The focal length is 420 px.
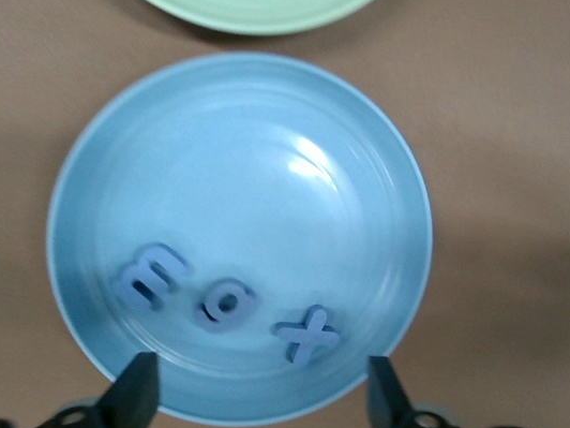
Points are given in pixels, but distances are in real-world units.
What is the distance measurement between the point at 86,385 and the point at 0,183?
122 mm

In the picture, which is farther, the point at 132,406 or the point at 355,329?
the point at 355,329

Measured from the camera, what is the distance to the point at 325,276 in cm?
24.4

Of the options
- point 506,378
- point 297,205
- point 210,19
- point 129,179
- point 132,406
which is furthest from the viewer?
point 506,378

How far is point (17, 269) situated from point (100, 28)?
13.3 centimetres

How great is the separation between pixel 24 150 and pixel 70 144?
0.075 ft

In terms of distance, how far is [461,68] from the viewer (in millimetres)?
239

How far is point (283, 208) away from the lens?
0.234 meters

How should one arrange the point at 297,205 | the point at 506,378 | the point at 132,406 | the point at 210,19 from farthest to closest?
the point at 506,378
the point at 297,205
the point at 210,19
the point at 132,406

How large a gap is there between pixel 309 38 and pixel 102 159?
124 mm

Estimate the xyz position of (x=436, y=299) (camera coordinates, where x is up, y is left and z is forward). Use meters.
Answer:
(-0.055, -0.097, 0.262)

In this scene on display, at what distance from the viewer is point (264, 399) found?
9.32 inches

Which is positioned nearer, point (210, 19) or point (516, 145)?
point (210, 19)

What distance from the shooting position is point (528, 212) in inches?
10.31

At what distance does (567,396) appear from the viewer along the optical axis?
0.293 m

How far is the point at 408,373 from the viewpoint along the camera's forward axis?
269mm

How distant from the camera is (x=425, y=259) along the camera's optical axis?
225 millimetres

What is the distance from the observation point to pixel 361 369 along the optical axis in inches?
9.22

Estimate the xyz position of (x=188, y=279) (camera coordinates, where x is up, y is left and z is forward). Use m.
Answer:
(-0.036, 0.054, 0.230)

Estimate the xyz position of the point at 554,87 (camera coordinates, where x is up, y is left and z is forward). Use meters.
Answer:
(0.077, -0.163, 0.250)

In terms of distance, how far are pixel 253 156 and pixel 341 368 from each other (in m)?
0.132

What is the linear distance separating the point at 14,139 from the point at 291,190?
0.474ft

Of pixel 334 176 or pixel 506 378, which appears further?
pixel 506 378
